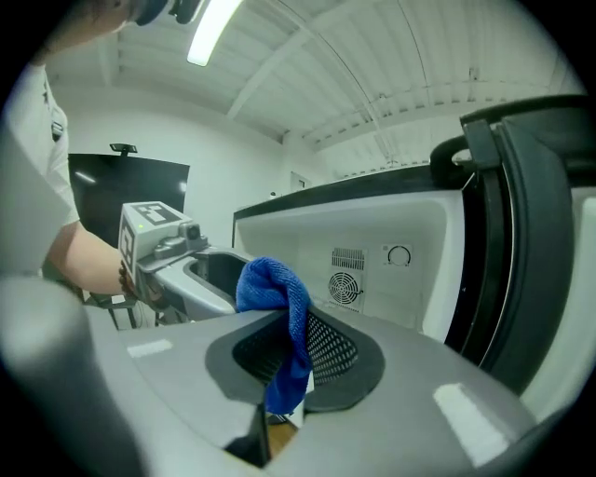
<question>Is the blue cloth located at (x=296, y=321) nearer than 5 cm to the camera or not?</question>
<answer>Nope</answer>
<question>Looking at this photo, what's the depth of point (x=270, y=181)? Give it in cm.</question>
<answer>Around 200.9 cm</answer>
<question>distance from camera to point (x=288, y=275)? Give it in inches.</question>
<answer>Around 3.7 in</answer>
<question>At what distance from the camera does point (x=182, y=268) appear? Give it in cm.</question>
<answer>Around 11.0 cm</answer>
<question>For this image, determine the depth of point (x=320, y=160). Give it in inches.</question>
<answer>Around 101.7 in</answer>
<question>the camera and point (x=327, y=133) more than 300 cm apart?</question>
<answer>Nope</answer>
